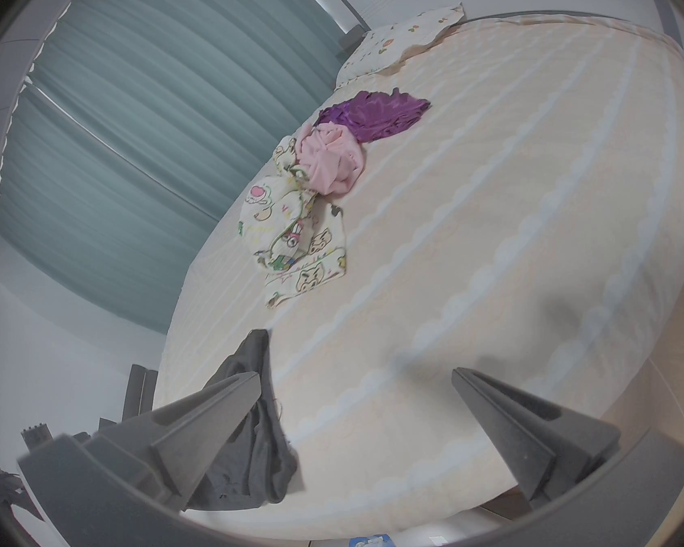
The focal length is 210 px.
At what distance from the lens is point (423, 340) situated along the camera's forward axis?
14.5 centimetres

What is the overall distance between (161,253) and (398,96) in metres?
2.099

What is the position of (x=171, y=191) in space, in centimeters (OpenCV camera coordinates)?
(-129.3, -61.3, 126.9)

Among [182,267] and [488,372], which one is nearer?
[488,372]

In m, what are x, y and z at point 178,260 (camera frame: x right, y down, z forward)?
(-1.478, -0.115, 1.619)

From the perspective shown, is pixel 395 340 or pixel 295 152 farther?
pixel 295 152

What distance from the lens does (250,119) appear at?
3.909 feet

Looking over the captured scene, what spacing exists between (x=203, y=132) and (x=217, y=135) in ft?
0.351

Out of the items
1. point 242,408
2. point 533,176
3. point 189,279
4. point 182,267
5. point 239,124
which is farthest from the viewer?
point 182,267

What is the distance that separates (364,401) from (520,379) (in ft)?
0.366

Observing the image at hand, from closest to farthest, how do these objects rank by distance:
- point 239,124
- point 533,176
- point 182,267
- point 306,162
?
point 533,176 < point 306,162 < point 239,124 < point 182,267

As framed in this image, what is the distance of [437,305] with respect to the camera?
150 mm

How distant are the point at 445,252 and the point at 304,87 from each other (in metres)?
1.669

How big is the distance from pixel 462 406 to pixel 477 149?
0.245 meters

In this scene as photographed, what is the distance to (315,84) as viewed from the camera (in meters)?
1.176

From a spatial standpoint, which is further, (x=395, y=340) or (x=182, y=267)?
(x=182, y=267)

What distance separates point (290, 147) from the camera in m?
0.385

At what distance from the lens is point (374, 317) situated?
184mm

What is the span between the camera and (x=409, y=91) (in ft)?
1.181

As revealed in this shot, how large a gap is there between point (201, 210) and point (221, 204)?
177 mm

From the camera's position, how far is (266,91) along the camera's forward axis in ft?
3.629

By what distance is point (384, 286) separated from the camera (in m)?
0.193

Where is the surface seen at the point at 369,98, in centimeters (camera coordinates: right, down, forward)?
(4.5, -30.6, 29.9)
